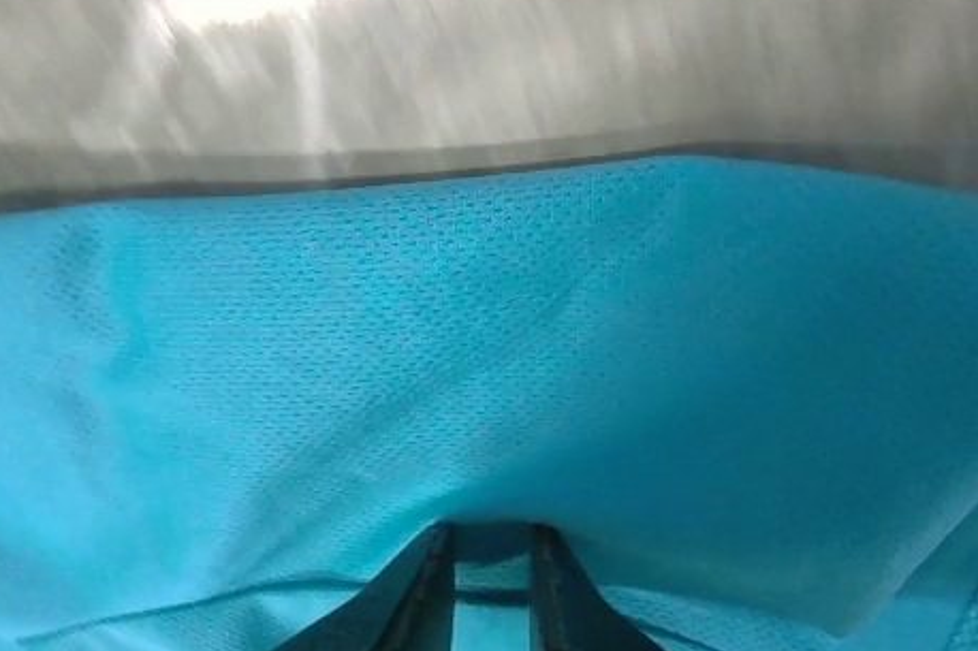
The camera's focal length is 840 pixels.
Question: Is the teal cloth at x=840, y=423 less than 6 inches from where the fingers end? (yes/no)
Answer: yes

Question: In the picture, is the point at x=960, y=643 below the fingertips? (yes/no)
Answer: yes

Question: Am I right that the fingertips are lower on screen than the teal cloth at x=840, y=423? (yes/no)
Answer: yes

